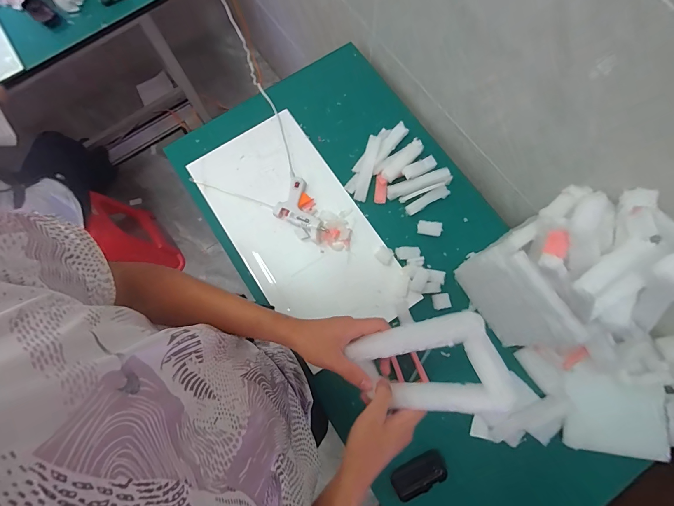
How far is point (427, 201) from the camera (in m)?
0.767
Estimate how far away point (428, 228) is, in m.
0.758
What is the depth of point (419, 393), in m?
0.364
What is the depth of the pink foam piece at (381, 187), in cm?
79.1
